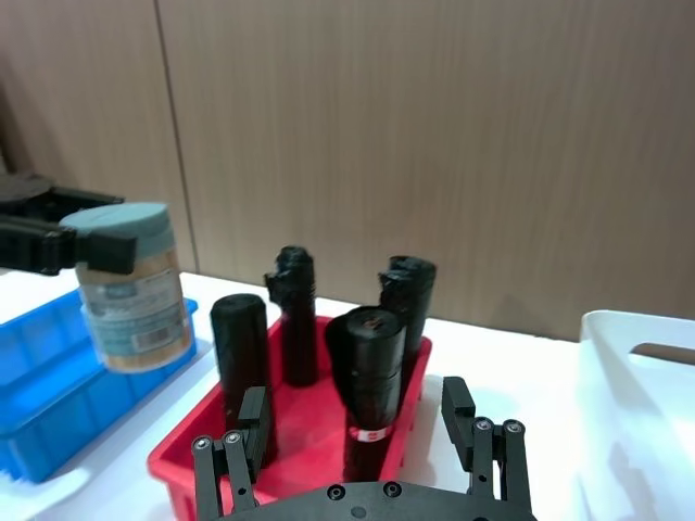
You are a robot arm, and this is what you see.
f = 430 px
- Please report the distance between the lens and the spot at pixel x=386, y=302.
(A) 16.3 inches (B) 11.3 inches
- A
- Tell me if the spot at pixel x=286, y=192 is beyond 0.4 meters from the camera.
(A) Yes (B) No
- A
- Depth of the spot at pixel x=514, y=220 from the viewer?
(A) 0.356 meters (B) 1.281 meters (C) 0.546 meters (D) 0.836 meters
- C
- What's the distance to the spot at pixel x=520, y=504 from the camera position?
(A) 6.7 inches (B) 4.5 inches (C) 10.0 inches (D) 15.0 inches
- B
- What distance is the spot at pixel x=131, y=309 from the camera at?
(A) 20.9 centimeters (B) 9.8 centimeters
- A
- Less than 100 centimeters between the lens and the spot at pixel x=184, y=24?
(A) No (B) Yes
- B
